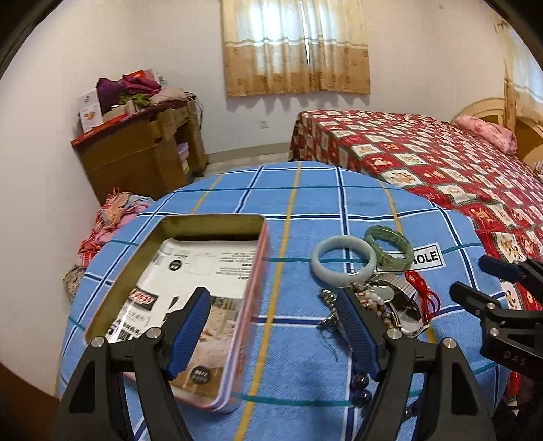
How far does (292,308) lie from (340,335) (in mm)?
54

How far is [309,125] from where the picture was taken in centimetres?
105.2

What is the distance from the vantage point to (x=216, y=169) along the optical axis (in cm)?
208.6

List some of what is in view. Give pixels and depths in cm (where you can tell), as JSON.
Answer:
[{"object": "open pink tin box", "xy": [162, 278], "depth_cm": 23.0}, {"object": "dark green bangle", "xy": [389, 248]}, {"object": "pale jade bangle", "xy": [343, 260]}, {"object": "blue checked cloth", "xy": [305, 211], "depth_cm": 30.6}]

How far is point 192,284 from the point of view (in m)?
0.222

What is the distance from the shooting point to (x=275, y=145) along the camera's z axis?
7.334ft

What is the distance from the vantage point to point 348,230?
266 mm

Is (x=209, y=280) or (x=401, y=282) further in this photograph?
(x=209, y=280)

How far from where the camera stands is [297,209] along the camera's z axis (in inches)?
12.29

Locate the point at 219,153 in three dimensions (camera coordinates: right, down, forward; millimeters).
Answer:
(-571, -752, 2220)

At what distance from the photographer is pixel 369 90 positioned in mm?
1812

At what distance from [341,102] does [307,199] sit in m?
2.195

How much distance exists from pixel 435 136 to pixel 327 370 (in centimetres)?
114.7

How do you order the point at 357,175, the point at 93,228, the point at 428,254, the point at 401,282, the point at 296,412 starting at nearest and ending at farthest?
the point at 296,412 → the point at 401,282 → the point at 428,254 → the point at 357,175 → the point at 93,228

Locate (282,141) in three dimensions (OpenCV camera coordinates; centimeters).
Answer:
(11.8, -87.6, 222.9)

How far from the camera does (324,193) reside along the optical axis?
336 mm

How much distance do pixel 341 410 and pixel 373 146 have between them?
0.658 m

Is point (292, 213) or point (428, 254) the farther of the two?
point (292, 213)
